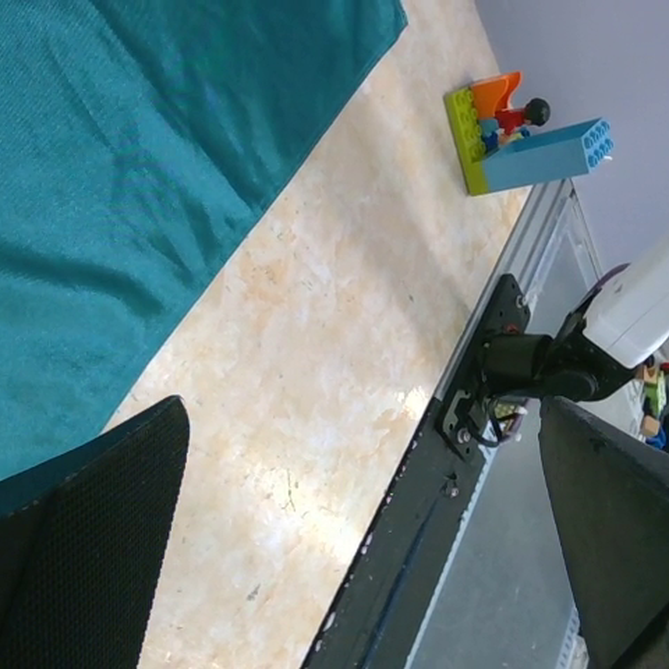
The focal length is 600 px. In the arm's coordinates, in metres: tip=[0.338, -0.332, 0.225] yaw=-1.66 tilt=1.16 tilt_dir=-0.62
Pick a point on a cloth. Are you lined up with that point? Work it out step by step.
Cloth: pixel (35, 154)
Where the gripper would land, going straight down: (38, 386)
Error right in the picture: about -0.006 m
Error up in the picture: about 0.110 m
Picture right, in the arm's axes = (cos(yaw), sin(yaw)) = (cos(-1.66), sin(-1.66)) = (-0.089, -0.996)
Picture up, in the arm's axes = (-sin(yaw), cos(yaw)) = (0.996, -0.089)
Move = error right * picture right + error up * picture up = -0.006 * (-0.089, -0.996) + 0.110 * (0.996, -0.089) = (0.110, -0.004) m
New position = tip + move = (0.338, -0.332) + (0.110, -0.004) = (0.448, -0.336) m
Length of the move = sqrt(0.110^2 + (-0.004)^2) = 0.110 m
Lined up (within 0.02 m)? 0.110 >= 0.02, so no
